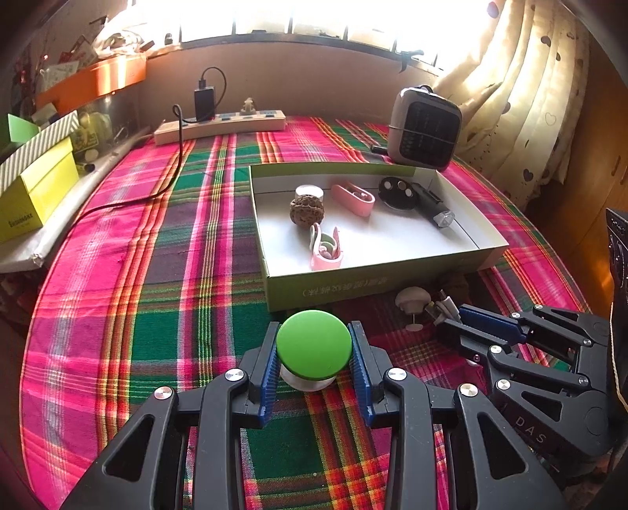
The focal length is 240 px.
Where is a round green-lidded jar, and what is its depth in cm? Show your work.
Location: (313, 345)
Edges: (277, 355), (352, 345)
Size in the image = sqrt((352 - 277)^2 + (355 - 345)^2) = 76 px
Physical size: about 3.2 cm
Distance from the camera = focal length * physical size / size in the image = 240 * 3.2 / 76 = 10.1 cm
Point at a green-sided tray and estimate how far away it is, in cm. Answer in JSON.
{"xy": [353, 288], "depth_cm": 15.6}
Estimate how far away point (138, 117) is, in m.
0.406
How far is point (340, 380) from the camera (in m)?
0.132
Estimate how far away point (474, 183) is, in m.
0.381
